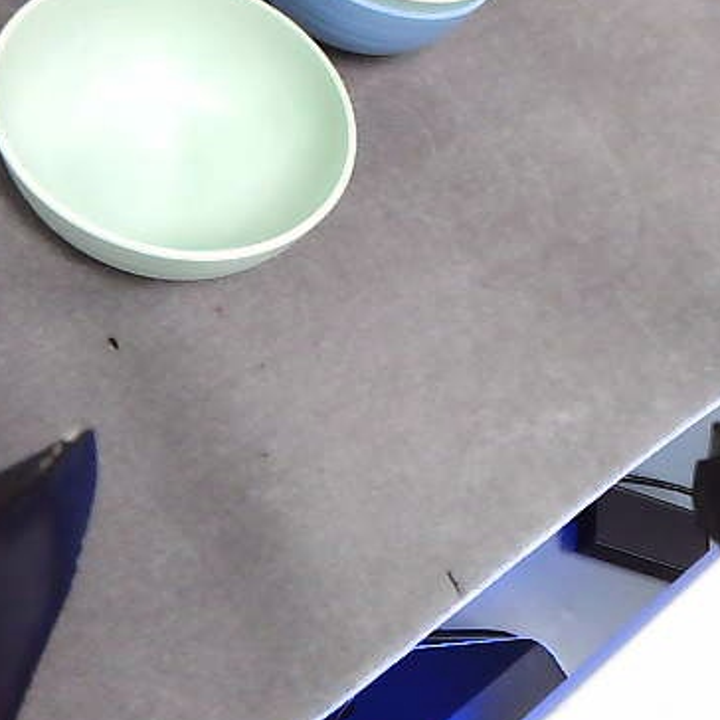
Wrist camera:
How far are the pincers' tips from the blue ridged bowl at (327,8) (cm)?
30.9
